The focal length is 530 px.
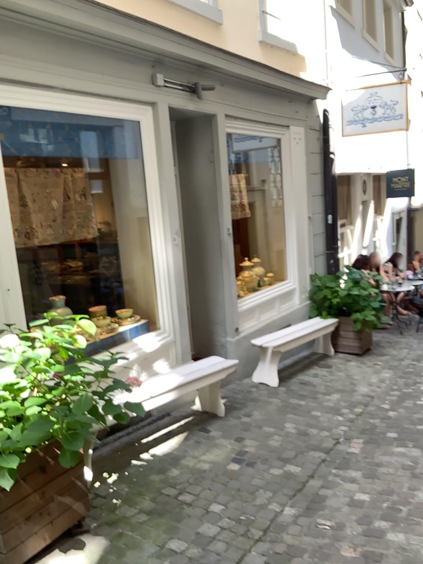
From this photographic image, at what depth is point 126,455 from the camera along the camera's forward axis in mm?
3744

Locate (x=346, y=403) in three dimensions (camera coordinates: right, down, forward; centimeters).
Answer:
(123, 111, 484)

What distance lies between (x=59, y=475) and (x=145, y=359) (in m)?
1.79

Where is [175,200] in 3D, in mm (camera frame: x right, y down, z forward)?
(-319, -725, 4761)

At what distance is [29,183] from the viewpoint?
12.9ft

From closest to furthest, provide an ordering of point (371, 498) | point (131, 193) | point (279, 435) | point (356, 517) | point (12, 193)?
point (356, 517) < point (371, 498) < point (12, 193) < point (279, 435) < point (131, 193)

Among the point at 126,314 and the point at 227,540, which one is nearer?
the point at 227,540

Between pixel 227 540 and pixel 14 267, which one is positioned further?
pixel 14 267

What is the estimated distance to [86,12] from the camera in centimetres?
345

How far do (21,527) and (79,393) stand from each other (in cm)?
64

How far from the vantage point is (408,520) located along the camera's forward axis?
283 cm

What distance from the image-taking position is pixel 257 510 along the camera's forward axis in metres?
3.00

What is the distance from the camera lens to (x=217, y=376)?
13.9 ft

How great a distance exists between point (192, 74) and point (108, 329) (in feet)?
7.81

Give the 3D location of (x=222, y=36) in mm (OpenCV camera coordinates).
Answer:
(102, -2233, 4887)

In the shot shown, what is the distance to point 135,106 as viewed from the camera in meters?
4.26

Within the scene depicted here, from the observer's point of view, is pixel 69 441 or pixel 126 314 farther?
pixel 126 314

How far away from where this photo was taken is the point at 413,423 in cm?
430

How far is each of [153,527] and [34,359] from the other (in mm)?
1126

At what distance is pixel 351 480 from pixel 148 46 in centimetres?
340

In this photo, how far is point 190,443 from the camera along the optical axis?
393 cm

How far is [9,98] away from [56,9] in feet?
2.04

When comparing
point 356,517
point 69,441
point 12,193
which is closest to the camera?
point 69,441
